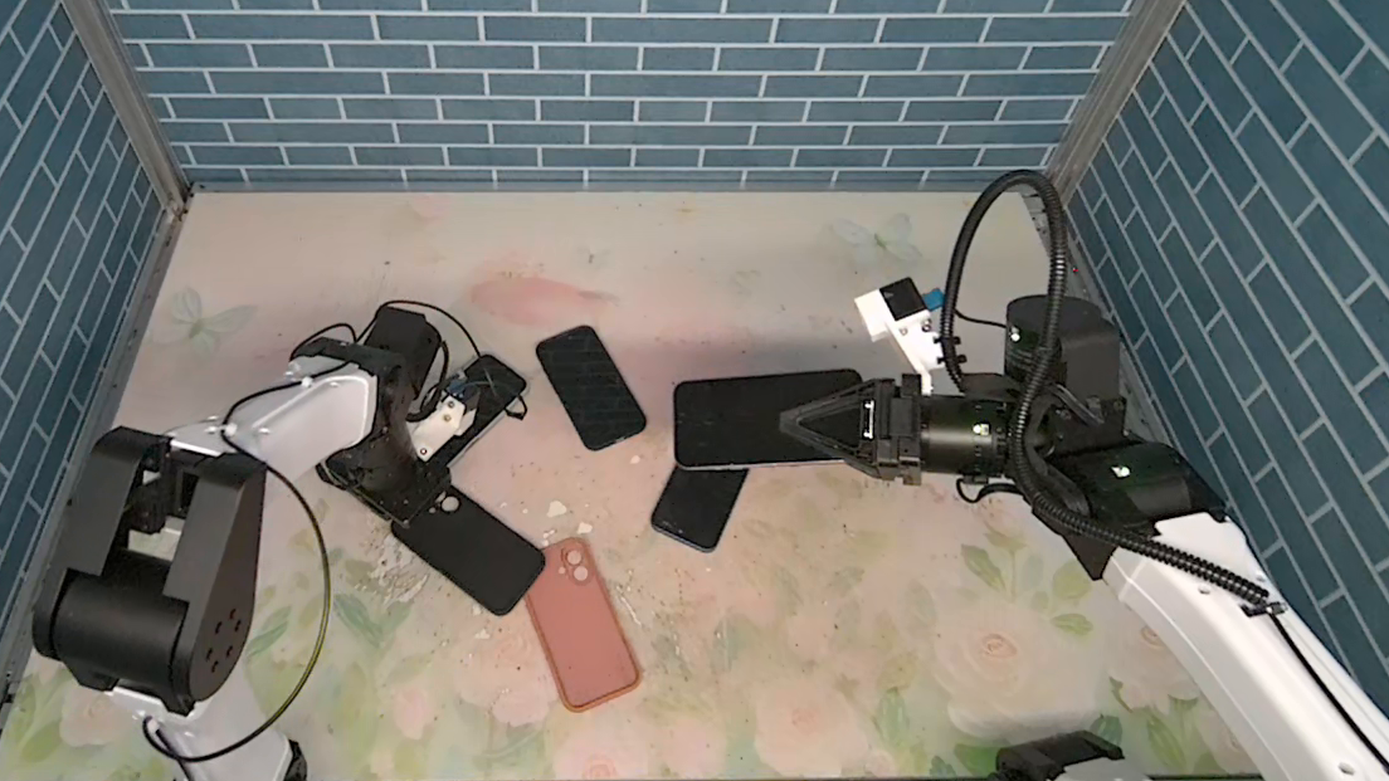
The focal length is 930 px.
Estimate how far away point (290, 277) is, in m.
1.147
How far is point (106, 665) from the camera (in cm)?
47.6
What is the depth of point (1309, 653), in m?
0.467
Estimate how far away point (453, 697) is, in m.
0.833
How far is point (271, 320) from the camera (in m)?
1.096
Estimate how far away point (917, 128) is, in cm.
119.9
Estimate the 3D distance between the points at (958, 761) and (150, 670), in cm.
67.4
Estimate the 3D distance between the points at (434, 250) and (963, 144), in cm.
70.6
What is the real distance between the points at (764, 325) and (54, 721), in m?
0.810
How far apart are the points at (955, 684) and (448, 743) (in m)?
0.460
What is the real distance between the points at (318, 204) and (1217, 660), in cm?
105.7
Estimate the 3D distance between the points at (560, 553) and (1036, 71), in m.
0.812
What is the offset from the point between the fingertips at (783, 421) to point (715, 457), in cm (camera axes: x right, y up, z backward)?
-5.1, -2.8, -0.7
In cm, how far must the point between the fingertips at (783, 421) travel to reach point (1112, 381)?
22.3
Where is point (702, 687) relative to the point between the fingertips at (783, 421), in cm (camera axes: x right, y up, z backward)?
-4.5, -26.1, -13.1
